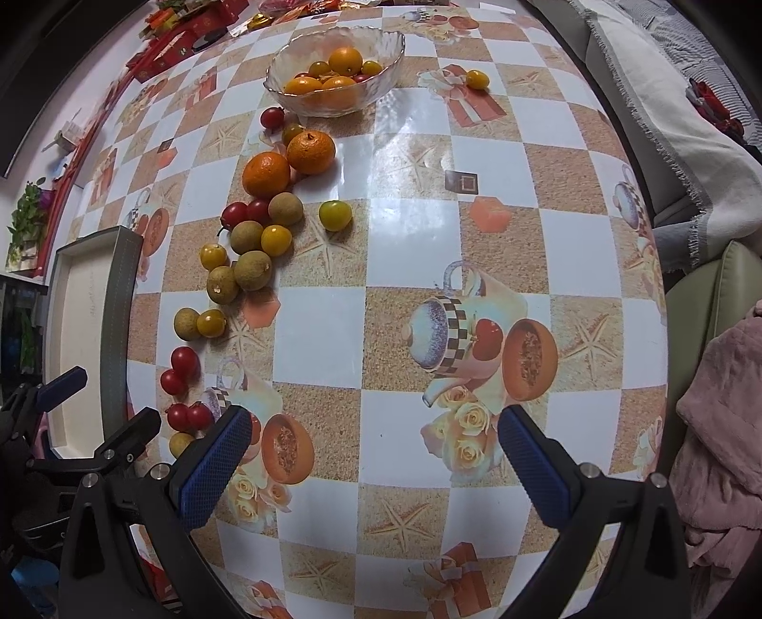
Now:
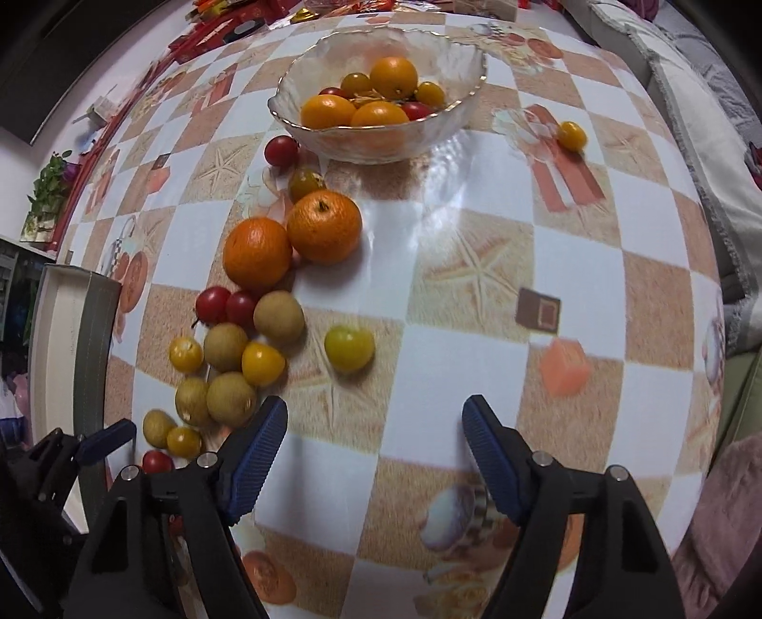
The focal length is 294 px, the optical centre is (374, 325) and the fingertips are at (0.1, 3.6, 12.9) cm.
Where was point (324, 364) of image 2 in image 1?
[319, 234]
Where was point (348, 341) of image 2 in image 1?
[334, 205]
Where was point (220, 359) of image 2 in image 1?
[244, 242]
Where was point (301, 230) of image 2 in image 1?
[297, 151]
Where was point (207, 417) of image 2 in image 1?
[234, 287]
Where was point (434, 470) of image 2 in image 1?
[408, 290]
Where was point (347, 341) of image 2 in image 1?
[334, 206]
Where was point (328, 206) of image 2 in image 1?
[313, 136]
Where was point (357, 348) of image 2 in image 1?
[341, 209]
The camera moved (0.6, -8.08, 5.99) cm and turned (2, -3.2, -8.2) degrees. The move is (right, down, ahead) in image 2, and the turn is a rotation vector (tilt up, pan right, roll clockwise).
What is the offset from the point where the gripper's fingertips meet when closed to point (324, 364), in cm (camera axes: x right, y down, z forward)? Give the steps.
In image 1: (319, 234)
Lens distortion: small
Without the rotation = (319, 234) rotated by (-2, 3.2, 8.2) degrees = (349, 240)
Parallax in y = 240 - 364 = -124 px
Pixels from centre = 240 - 325 = -85 px
Depth = (focal length × move down - pixels from centre × move ahead) / parallax = (294 × (-8.08) - (-85) × 5.99) / (-124) = (-2375.52 - (-509.15)) / (-124) = -1866.37 / (-124) = 15.1 cm
Right of the camera = (x - centre x) × depth / focal length = (324 - 374) × 15.1 / 294 = -2.6 cm
Down from the camera = (y - centre y) × depth / focal length = (364 - 325) × 15.1 / 294 = 2.0 cm
Offset = (right, down, depth) - fingertips = (-2.6, 2.0, 15.1) - (0.1, 3.6, 12.9) = (-2.7, -1.6, 2.2) cm
Would closing now pinch that exact spot? no
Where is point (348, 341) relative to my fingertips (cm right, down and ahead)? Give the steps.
In image 1: (334, 205)
Lens distortion: too large to triangulate
Depth ≈ 12.7 cm
Right of the camera = (x - centre x) × depth / focal length = (348 - 374) × 12.7 / 294 = -1.1 cm
Down from the camera = (y - centre y) × depth / focal length = (341 - 325) × 12.7 / 294 = 0.7 cm
Offset = (right, down, depth) - fingertips = (-1.1, 0.7, 12.7) - (0.1, 3.6, 12.9) = (-1.2, -2.9, -0.2) cm
Would closing now pinch that exact spot? no
